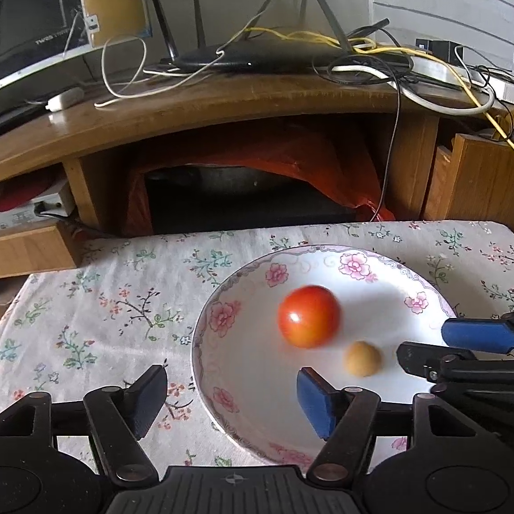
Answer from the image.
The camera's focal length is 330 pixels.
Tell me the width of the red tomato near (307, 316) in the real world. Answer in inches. Roughly 1.7 in.
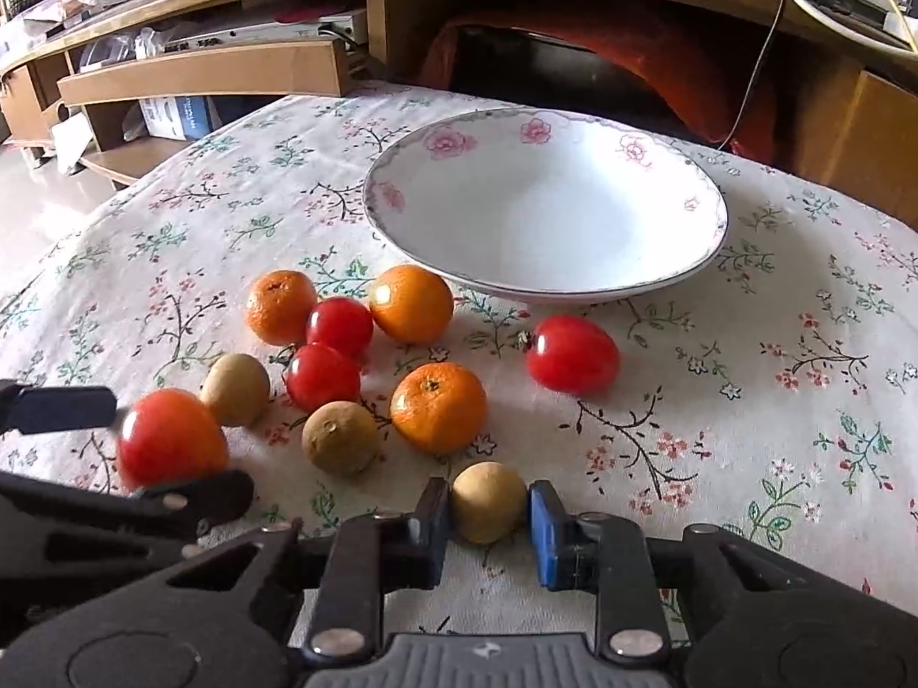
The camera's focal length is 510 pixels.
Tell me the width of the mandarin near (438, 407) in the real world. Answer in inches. Roughly 1.2 in.
